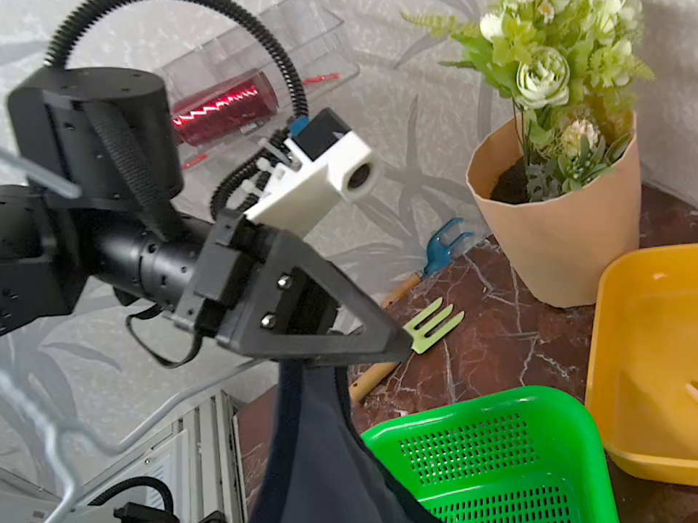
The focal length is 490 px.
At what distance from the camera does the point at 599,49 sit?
0.461 m

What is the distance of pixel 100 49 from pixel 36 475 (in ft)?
1.951

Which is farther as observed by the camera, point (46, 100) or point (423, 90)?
point (423, 90)

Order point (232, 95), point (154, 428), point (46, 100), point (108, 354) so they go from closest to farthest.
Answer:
point (46, 100) < point (232, 95) < point (108, 354) < point (154, 428)

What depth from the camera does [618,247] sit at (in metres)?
0.510

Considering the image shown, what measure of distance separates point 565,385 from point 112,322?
0.619 meters

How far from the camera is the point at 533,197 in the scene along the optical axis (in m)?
0.513

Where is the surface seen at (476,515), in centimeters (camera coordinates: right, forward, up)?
(13.0, 46.9, -24.3)

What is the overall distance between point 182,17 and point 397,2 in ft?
0.841

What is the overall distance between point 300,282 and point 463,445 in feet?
0.916

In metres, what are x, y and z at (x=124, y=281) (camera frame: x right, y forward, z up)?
(-0.130, 0.338, -0.013)

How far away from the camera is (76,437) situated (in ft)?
2.725

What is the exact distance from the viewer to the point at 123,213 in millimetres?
333

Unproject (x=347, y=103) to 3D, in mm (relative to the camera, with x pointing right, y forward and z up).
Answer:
(7, 710, 203)

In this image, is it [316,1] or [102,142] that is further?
[316,1]

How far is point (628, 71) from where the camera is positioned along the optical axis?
431 millimetres

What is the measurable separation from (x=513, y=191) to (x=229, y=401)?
1.824 feet

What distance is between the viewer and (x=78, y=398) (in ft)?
2.647

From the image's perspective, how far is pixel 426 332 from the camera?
684 millimetres

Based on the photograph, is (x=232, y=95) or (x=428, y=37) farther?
(x=428, y=37)

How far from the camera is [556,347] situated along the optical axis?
1.817 feet

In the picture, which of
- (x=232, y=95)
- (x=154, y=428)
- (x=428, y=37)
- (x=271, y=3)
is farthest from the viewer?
(x=154, y=428)

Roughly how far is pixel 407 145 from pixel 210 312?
0.537 m
